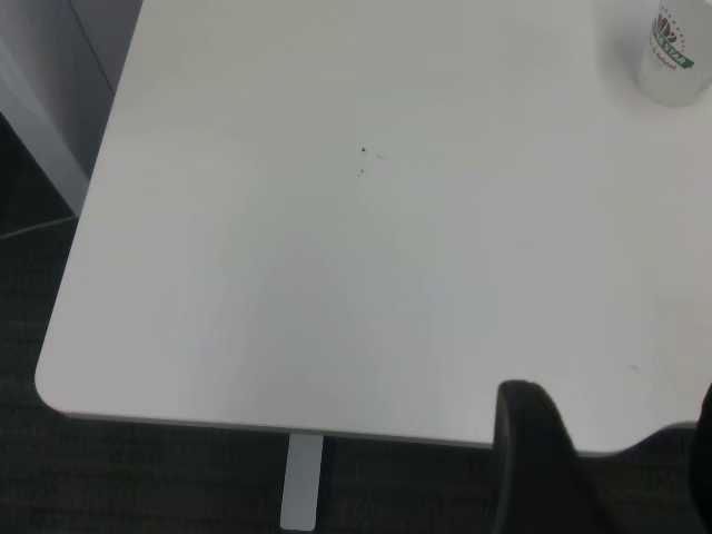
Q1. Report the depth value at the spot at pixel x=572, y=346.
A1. Roughly 48.9 cm from the viewpoint.

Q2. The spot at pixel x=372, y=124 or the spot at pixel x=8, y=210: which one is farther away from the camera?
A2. My answer is the spot at pixel x=8, y=210.

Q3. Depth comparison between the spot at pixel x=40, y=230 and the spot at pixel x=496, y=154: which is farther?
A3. My answer is the spot at pixel x=40, y=230.

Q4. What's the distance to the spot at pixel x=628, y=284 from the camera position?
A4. Looks like 51.0 cm.

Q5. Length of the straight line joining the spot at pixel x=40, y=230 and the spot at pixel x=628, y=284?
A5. Roughly 126.4 cm in a straight line.

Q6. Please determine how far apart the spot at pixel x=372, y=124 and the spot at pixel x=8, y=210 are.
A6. The distance is about 116.8 cm.

